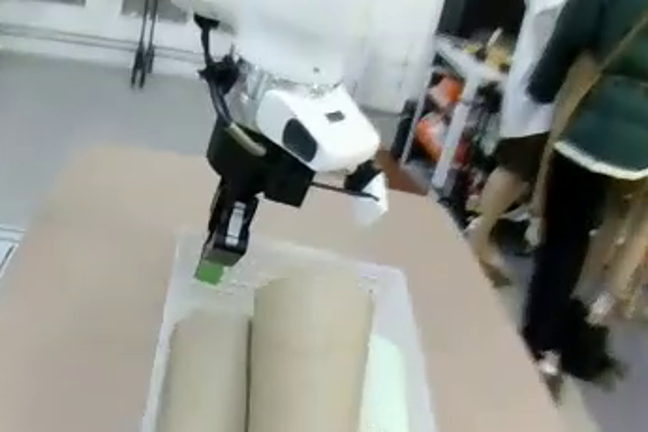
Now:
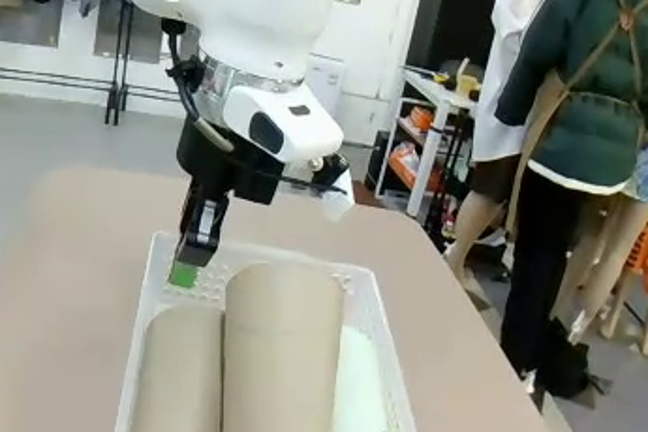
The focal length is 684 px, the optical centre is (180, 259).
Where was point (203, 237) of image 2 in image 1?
[232, 240]
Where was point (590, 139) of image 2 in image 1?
[620, 123]
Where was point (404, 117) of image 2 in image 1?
[433, 87]
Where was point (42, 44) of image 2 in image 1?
[69, 2]
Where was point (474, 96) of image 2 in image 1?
[504, 69]
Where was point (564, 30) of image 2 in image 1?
[599, 12]
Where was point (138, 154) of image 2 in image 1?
[165, 120]
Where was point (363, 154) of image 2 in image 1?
[390, 122]
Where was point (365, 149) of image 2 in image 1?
[392, 116]
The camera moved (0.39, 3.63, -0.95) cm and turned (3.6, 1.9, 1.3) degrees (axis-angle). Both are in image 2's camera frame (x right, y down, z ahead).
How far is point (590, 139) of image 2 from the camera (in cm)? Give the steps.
In image 1: (620, 123)
Lens distortion: too large to triangulate
Depth by eye ≈ 162.1 cm
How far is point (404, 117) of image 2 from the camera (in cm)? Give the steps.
In image 1: (433, 87)
Lens distortion: too large to triangulate
Depth by eye ≈ 327.7 cm
